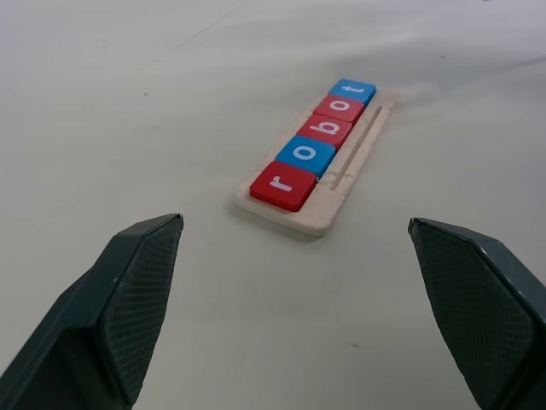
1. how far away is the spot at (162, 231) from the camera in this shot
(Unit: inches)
3.3 in
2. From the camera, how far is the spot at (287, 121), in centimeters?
25.0 cm
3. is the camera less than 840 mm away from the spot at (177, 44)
yes
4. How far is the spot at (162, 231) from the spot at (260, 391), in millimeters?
62 mm
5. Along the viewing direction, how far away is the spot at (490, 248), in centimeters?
7.1 cm
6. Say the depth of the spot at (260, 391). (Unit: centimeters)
10.7 cm
